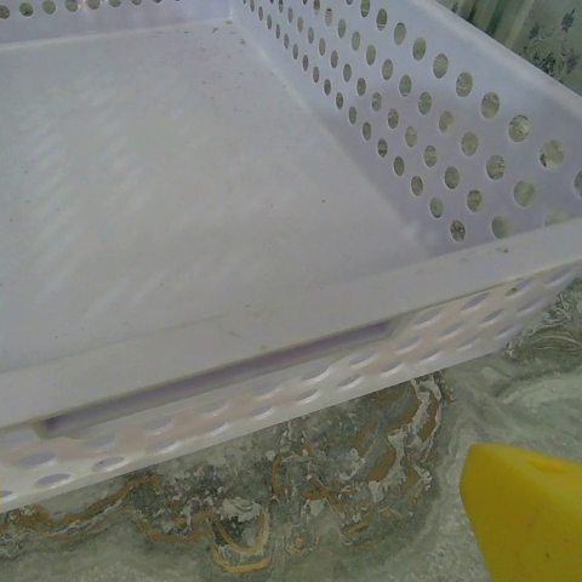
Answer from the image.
How do I reposition the tool tip sideways and up or down so it's aimed at the white basket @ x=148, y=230? A rough figure will do. Don't use digits. Left: three centimetres; up: one centimetre.
How far ahead along the tool axis is the white basket from the TCP? A rough figure will do. Don't use digits. Thirteen centimetres.
